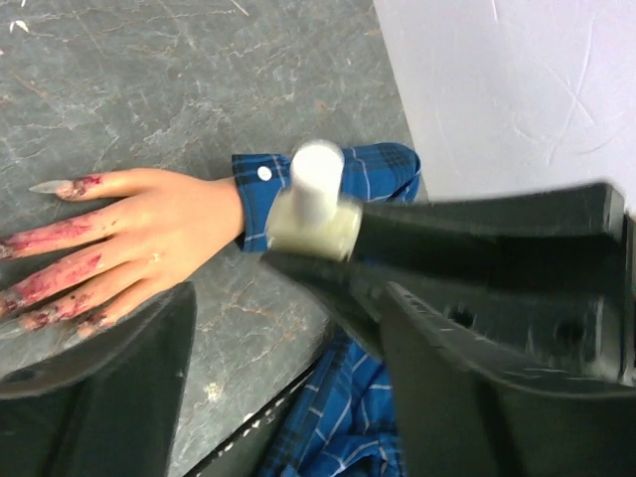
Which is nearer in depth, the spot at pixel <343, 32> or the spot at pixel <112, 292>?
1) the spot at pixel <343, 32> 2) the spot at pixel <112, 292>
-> 2
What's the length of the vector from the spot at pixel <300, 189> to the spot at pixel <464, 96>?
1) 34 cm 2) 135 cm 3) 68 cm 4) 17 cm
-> 3
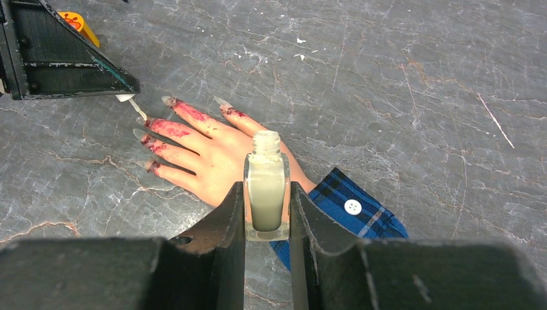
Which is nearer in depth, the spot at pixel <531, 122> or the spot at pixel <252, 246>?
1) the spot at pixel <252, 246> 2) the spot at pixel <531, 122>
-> 1
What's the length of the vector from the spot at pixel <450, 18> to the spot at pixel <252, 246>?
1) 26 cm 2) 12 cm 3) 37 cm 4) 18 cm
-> 3
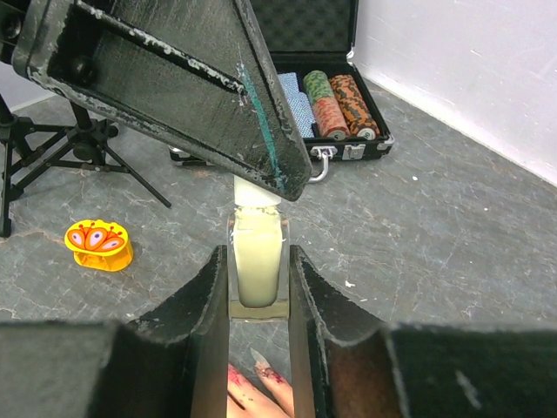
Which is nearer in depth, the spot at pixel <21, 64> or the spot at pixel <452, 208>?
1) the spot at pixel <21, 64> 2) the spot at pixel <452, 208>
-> 1
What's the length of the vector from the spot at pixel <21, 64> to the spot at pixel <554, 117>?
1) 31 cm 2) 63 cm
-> 2
